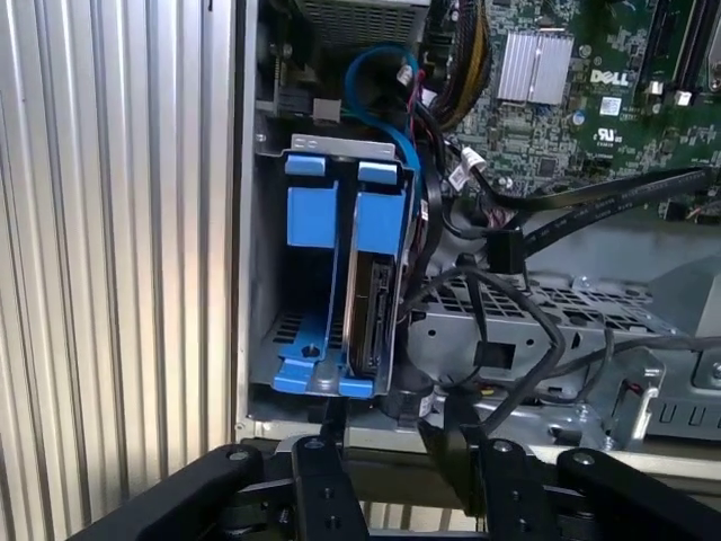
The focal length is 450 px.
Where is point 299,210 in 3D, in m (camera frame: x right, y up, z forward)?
(-0.027, 0.028, 0.195)

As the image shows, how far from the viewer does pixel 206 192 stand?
1.145 ft

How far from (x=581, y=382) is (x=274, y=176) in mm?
217

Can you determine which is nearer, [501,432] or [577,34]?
[501,432]

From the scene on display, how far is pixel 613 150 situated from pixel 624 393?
17.8 cm

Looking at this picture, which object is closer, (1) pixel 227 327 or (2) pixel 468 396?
(2) pixel 468 396

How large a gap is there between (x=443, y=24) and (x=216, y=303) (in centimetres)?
27.1

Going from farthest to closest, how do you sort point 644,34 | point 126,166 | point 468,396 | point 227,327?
1. point 227,327
2. point 126,166
3. point 644,34
4. point 468,396

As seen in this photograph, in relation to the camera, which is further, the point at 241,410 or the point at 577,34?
the point at 577,34

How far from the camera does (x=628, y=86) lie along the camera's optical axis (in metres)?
0.302

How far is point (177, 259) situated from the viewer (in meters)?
0.365

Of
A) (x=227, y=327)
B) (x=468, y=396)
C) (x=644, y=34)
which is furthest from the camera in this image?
(x=227, y=327)

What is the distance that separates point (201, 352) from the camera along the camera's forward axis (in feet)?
1.270

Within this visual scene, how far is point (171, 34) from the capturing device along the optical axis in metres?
0.319

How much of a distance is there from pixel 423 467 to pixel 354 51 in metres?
0.218

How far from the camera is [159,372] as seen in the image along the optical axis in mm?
394

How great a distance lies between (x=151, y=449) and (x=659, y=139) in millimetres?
494

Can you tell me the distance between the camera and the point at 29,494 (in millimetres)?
431

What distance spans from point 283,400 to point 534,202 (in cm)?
15.4

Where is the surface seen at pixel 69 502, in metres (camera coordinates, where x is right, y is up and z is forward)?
(-0.287, -0.223, 0.433)

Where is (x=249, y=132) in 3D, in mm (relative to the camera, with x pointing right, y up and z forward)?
(-44, 56, 174)

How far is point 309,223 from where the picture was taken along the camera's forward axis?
0.645 ft

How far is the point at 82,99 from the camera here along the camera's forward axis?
1.087 ft
